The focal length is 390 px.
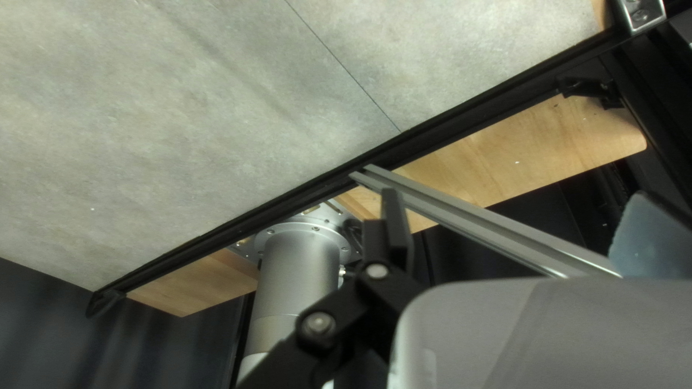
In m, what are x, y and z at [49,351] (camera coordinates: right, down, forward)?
(-0.500, 0.261, 0.658)

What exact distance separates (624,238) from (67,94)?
1.333 ft

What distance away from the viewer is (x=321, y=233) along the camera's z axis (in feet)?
1.553

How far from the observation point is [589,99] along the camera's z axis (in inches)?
12.25

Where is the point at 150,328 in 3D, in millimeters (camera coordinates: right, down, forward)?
(-401, 272, 804)

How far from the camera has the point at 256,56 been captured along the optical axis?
299 mm

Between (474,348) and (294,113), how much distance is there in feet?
0.976

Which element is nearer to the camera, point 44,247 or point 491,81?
point 491,81

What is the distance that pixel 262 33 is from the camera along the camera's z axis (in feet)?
0.933

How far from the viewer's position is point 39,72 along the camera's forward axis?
32.1cm

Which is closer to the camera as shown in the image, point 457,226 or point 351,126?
point 457,226

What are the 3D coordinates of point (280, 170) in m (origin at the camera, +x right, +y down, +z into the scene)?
(-0.065, -0.028, 0.400)

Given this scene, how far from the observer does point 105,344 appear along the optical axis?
2.392ft

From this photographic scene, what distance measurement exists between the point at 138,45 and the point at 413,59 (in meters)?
0.211

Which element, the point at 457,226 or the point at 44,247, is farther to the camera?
the point at 44,247

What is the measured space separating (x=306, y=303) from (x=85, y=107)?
0.281 m

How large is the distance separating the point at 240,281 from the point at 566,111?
0.491 m

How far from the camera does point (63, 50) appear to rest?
304 mm

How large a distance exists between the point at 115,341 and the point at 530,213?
2.526ft

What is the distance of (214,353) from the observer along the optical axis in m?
0.893

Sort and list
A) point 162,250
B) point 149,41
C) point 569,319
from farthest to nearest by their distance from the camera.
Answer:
point 162,250 > point 149,41 > point 569,319

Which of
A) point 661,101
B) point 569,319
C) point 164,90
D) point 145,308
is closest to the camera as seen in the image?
point 569,319

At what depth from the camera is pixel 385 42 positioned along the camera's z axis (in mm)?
284
